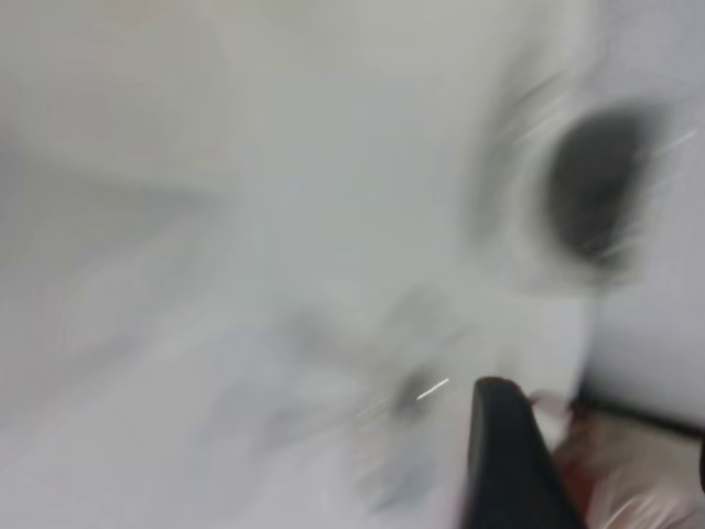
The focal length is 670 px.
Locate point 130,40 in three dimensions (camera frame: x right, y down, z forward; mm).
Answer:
(-39, -40, 116)

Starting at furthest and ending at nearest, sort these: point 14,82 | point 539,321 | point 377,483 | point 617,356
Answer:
1. point 617,356
2. point 539,321
3. point 377,483
4. point 14,82

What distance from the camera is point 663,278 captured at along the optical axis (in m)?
0.85

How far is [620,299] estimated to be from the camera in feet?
3.05

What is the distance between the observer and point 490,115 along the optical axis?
31.3 cm

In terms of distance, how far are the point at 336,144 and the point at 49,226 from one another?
0.305 ft

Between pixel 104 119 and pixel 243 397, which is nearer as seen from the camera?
pixel 104 119

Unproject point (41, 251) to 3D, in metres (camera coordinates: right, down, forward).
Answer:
(-0.053, -0.003, 0.114)

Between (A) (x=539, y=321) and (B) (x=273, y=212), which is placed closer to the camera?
(B) (x=273, y=212)

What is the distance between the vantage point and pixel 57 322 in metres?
0.12

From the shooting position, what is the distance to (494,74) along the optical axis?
0.30 m

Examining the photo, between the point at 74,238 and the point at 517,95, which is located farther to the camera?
the point at 517,95

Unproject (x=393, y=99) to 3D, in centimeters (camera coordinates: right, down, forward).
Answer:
(1.1, -5.5, 21.4)

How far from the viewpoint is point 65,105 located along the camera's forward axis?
10.9 centimetres

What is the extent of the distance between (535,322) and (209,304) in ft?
1.43

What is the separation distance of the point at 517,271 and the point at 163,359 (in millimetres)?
328

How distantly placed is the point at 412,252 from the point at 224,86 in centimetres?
13.9

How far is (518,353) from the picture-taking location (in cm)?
51.7

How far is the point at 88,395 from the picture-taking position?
134mm

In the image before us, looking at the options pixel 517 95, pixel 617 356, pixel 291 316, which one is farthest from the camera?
pixel 617 356

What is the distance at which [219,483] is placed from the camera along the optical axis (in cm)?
18.5

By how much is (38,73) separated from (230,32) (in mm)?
45

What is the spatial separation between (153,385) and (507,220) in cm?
25.8
